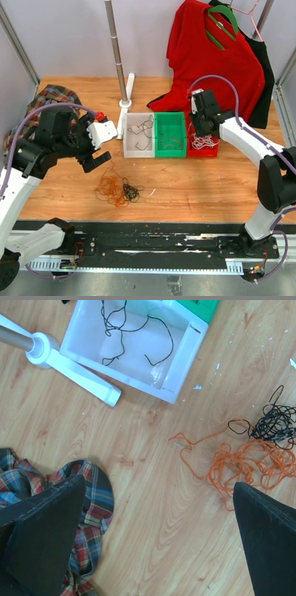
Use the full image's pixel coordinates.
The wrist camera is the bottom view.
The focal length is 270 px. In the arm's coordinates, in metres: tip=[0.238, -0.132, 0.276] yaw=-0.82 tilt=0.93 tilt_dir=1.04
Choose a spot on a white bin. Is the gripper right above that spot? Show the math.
White bin: pixel (177, 361)
Spot straight below the gripper: (222, 464)
Gap right in the image ~ -0.059 m
Gap up in the image ~ 0.142 m
Image right, in the arm's axes = (cos(yaw), sin(yaw)) = (cos(-0.82), sin(-0.82)) = (0.682, -0.731)
Image up, in the arm's axes = (-sin(yaw), cos(yaw)) = (0.731, 0.682)
Move = gap right * image right + gap up * image up = -0.059 * (0.682, -0.731) + 0.142 * (0.731, 0.682) = (0.064, 0.140) m
New position = tip + move = (0.238, -0.132) + (0.064, 0.140) = (0.302, 0.008) m
Distance to move = sqrt(0.064**2 + 0.140**2) = 0.154 m
Lined up (within 0.02 m)? 0.154 >= 0.02, so no
